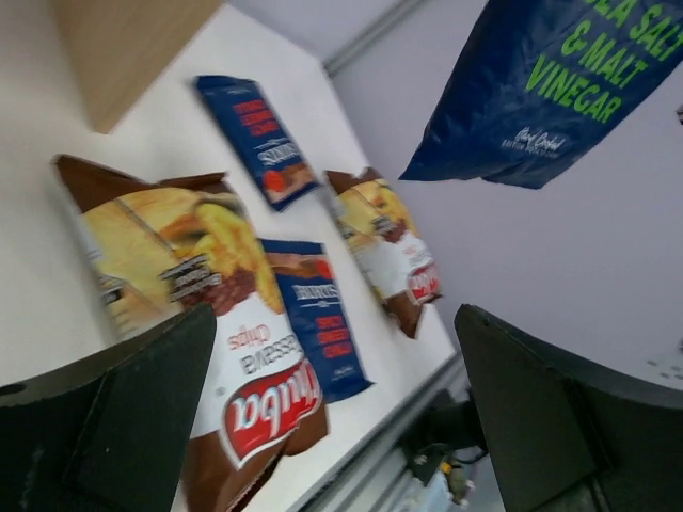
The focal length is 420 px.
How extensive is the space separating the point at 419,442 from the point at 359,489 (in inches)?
5.64

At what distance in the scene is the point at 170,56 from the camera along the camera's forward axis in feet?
1.085

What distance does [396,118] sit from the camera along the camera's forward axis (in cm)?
93.9

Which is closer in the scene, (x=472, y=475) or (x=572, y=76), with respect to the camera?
(x=572, y=76)

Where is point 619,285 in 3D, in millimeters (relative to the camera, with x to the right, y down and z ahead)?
(501, 46, 746)

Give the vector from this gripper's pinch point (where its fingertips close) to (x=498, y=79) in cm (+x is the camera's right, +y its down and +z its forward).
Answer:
(6.5, -9.2, 1.7)

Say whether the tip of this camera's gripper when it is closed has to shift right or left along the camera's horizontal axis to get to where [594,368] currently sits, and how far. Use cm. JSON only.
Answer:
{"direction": "right", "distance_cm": 5.7}

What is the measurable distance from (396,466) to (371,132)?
2.361ft

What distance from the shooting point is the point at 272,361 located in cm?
32.4

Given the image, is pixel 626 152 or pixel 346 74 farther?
pixel 346 74

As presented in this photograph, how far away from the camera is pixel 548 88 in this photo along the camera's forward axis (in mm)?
176

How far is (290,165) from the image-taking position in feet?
1.921

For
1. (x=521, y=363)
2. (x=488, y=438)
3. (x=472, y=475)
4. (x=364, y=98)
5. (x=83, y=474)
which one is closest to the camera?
(x=83, y=474)

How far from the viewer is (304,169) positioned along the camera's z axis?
614 mm

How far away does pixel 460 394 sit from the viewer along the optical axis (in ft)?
2.466

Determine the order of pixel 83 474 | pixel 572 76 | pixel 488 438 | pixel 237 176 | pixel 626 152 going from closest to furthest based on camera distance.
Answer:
pixel 83 474
pixel 488 438
pixel 572 76
pixel 237 176
pixel 626 152

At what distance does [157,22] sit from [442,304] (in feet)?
2.470

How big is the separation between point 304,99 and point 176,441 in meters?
0.755

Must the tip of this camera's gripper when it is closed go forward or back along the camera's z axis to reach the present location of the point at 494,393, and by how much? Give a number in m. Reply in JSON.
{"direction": "back", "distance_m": 0.034}

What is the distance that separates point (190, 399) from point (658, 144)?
33.64 inches

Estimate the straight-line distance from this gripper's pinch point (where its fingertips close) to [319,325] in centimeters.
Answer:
32.5

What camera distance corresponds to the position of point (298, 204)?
1.965 feet

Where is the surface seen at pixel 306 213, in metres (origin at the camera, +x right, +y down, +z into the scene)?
(-0.053, -0.067, 0.607)

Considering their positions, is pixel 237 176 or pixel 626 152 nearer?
pixel 237 176

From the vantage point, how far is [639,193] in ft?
2.359

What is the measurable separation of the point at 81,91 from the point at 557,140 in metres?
0.400

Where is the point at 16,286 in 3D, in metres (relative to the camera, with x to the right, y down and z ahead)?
(-0.217, 0.018, 0.273)
